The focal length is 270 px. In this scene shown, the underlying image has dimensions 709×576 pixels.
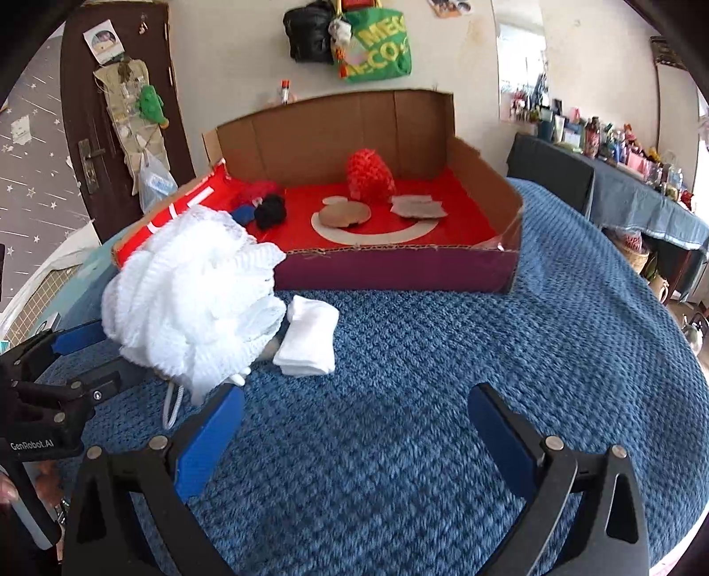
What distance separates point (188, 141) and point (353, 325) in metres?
1.750

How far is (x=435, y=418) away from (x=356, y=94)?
38.2 centimetres

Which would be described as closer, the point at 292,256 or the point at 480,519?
the point at 480,519

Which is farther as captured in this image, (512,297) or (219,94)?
(219,94)

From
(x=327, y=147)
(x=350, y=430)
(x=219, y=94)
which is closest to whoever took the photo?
(x=350, y=430)

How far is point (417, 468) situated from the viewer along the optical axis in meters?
0.101

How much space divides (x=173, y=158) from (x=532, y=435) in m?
1.734

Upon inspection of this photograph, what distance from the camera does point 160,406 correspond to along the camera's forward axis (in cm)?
13.0

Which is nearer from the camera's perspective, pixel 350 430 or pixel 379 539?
pixel 379 539

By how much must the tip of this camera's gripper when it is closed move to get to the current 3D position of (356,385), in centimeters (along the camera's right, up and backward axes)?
(0.0, -0.4, -0.7)

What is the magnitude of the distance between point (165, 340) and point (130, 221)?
1350 mm

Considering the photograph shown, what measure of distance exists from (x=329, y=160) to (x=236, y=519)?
41.3 cm

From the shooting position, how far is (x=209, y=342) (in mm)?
109

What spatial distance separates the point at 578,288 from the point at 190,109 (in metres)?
1.834

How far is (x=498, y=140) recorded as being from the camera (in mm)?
1048

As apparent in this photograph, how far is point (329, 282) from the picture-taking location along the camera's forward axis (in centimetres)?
18.6

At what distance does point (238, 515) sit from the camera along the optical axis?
0.283ft

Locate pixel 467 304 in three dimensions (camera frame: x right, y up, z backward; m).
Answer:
(0.074, 0.002, -0.169)

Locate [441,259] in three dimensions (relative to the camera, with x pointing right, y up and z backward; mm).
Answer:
(50, 28, -153)

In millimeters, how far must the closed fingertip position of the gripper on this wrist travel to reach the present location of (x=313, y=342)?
32

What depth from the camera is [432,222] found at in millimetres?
253

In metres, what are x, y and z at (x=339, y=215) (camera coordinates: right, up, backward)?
(-0.016, 0.093, -0.264)

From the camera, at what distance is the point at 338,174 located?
0.370 meters

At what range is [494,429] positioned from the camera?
0.080 meters

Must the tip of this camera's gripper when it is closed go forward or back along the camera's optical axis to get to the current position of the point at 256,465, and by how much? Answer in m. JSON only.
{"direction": "back", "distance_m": 0.023}

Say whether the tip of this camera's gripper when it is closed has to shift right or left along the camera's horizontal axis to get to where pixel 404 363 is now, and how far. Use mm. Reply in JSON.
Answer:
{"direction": "right", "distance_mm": 25}

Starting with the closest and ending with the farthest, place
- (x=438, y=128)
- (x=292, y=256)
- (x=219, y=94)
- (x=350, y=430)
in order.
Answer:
1. (x=350, y=430)
2. (x=292, y=256)
3. (x=438, y=128)
4. (x=219, y=94)
